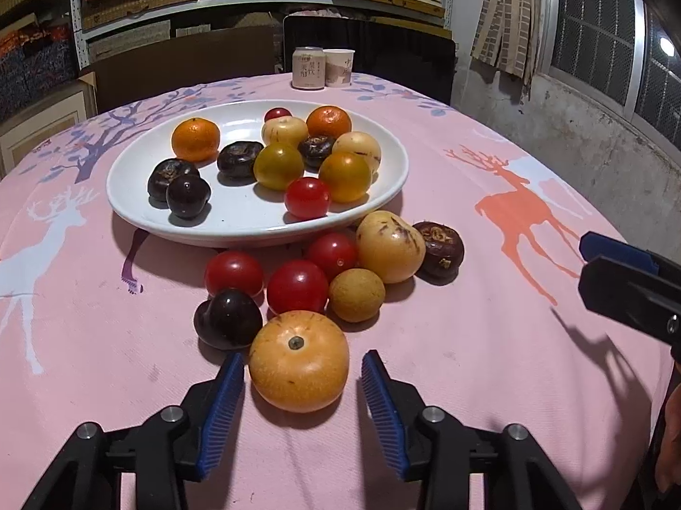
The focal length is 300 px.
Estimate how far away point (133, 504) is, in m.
0.09
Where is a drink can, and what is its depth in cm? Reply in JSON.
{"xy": [309, 67], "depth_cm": 45.5}
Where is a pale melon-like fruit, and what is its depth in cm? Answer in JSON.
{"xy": [391, 246], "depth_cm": 14.6}
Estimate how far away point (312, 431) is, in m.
0.12
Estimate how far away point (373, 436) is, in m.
0.11
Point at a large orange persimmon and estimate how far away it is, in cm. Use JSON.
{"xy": [299, 360], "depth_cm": 10.9}
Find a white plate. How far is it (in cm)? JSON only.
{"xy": [239, 218], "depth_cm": 19.9}
